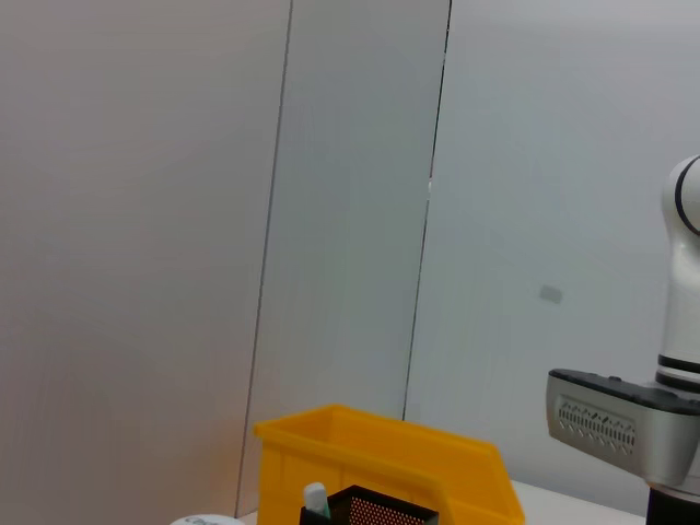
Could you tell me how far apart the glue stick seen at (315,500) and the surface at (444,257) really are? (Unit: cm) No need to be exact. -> 64 cm
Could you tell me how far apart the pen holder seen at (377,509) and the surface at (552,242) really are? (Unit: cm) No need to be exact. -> 59 cm
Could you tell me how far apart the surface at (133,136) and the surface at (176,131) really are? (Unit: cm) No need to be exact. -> 5 cm
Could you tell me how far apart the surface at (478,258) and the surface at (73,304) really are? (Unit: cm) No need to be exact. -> 66 cm
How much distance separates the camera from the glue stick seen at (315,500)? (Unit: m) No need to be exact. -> 0.45 m, roughly.
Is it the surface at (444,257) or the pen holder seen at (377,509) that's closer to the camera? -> That would be the pen holder seen at (377,509).
